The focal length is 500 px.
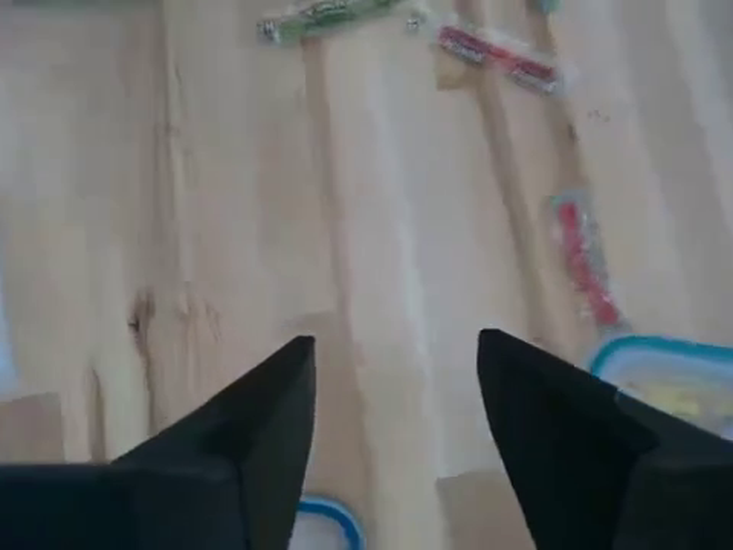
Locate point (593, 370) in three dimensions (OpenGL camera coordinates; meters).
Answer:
(0.106, -0.045, -0.235)

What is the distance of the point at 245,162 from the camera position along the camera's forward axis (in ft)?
1.076

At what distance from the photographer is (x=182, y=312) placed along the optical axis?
309mm

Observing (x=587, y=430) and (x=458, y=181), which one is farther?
(x=458, y=181)

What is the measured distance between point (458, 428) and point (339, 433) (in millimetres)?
71

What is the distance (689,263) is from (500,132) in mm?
147

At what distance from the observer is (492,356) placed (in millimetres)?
97

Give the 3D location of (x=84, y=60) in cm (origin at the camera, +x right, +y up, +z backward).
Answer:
(-19.7, 15.0, -33.9)

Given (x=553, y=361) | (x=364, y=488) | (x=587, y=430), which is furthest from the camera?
(x=364, y=488)

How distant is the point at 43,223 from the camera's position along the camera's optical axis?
31.6cm

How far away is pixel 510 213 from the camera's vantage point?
325mm

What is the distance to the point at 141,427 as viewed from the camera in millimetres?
295

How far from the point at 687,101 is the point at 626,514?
1.215 feet

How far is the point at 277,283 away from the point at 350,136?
0.110 m

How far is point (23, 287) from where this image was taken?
30.8 cm

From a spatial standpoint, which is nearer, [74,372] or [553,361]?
[553,361]

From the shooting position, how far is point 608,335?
12.23 inches

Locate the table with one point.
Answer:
(249, 229)
